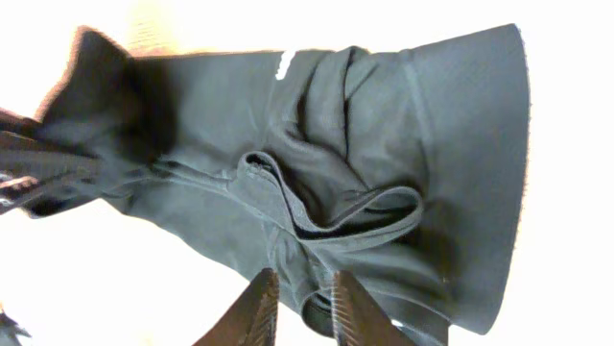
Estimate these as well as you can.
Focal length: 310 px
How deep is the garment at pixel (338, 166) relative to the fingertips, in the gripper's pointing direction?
0.128 m
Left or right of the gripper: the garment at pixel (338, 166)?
right
